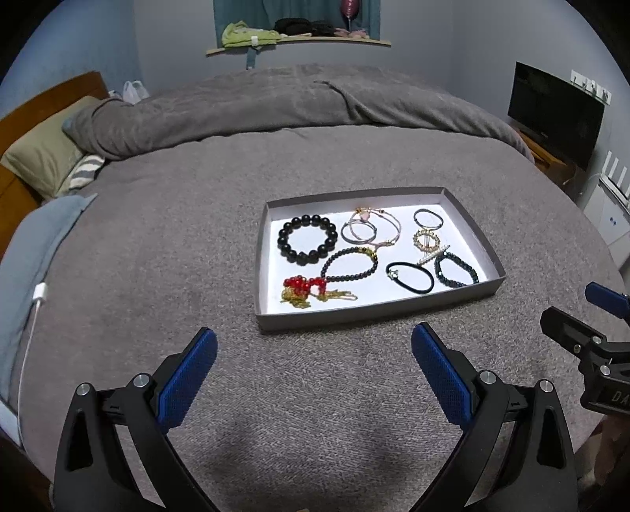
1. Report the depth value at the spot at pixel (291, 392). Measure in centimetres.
20.1 centimetres
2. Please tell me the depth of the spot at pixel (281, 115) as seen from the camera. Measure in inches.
24.6 inches
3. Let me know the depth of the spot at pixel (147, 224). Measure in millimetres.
382 millimetres
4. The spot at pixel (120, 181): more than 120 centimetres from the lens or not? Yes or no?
no
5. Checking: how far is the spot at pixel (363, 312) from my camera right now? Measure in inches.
9.0 inches
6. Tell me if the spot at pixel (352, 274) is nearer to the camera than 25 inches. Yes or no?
yes
